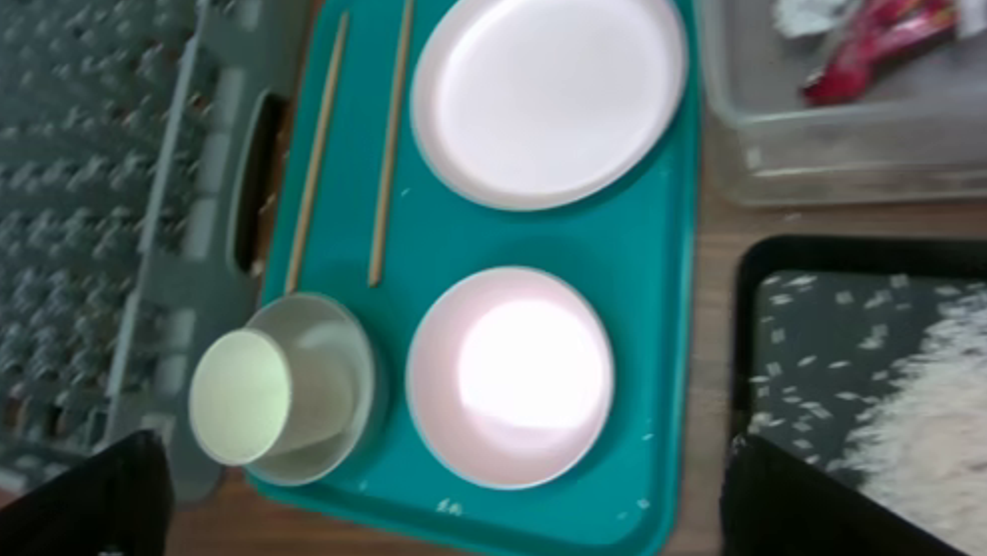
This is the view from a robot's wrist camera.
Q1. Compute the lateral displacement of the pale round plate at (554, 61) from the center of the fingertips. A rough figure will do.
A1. 7 centimeters right.

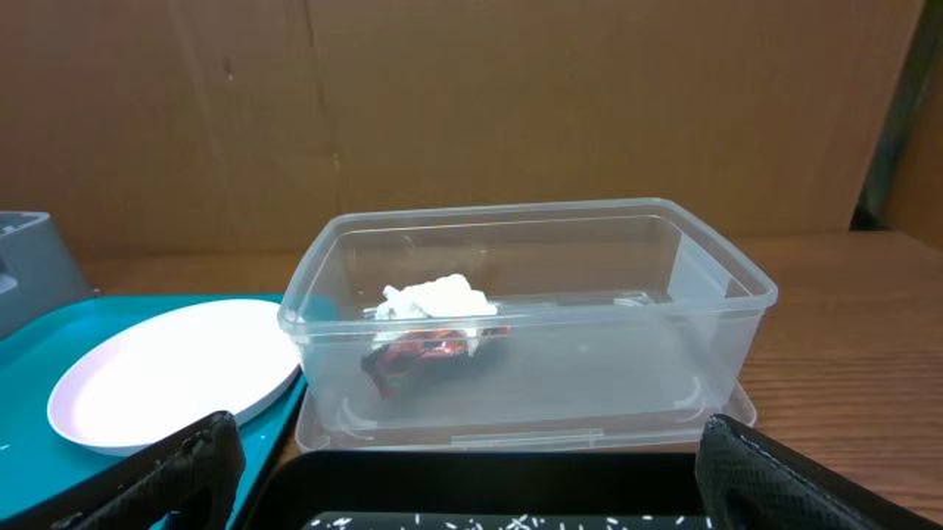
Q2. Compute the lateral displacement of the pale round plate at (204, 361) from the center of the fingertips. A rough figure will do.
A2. 23 centimeters left.

